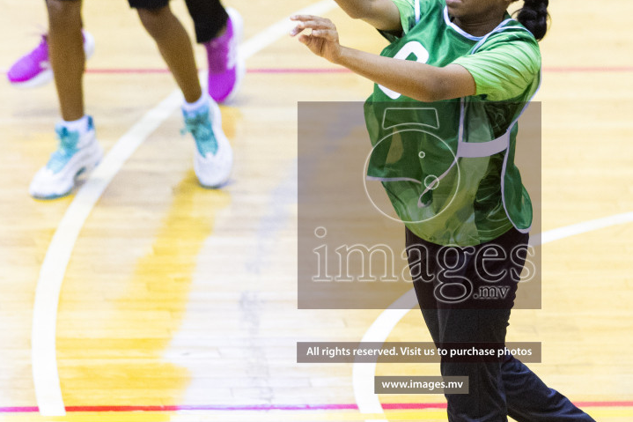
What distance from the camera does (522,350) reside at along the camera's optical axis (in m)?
10.0

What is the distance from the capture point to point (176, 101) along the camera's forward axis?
1320cm

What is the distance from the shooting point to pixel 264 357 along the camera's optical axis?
10.0 meters

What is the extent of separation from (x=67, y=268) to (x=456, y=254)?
13.7 ft

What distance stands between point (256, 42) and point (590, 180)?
266 centimetres

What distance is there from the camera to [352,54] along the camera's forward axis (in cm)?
606

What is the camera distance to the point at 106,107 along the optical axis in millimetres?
13042

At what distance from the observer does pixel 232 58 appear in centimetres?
1308

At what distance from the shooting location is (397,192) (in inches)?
272

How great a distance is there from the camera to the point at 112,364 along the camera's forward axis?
32.5 ft

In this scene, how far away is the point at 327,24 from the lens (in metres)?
6.03

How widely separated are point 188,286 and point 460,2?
4173 mm

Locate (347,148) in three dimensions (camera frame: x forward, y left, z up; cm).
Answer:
(1262, -14, 28)

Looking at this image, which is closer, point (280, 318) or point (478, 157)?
point (478, 157)

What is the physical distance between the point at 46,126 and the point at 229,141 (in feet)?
2.69

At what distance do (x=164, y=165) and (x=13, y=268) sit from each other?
156cm

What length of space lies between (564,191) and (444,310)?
4893 mm

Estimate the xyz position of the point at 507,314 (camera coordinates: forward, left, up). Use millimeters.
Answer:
(7137, -478, -260)

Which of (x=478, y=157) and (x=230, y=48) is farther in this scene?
(x=230, y=48)

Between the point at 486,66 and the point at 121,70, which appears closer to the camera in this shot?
the point at 486,66

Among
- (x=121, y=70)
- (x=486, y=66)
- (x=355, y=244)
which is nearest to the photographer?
(x=486, y=66)

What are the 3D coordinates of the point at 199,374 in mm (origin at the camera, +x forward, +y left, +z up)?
(9835, 402, -562)

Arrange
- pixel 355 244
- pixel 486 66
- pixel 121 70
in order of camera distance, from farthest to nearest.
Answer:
pixel 121 70
pixel 355 244
pixel 486 66
